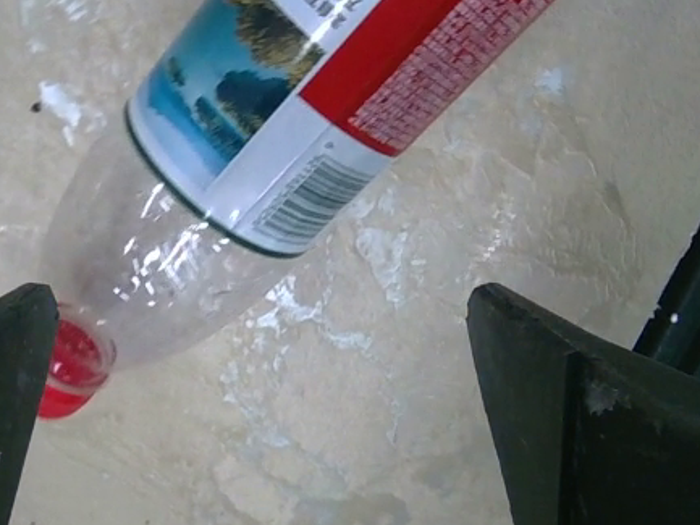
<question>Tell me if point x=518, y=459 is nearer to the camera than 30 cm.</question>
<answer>yes</answer>
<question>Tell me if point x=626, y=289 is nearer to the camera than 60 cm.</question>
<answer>yes</answer>
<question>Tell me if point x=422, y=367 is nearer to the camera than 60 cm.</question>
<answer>yes</answer>
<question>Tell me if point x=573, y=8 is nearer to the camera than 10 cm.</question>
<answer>no</answer>
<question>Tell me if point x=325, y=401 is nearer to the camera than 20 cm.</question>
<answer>no</answer>
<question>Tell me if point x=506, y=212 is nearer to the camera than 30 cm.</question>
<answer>yes</answer>
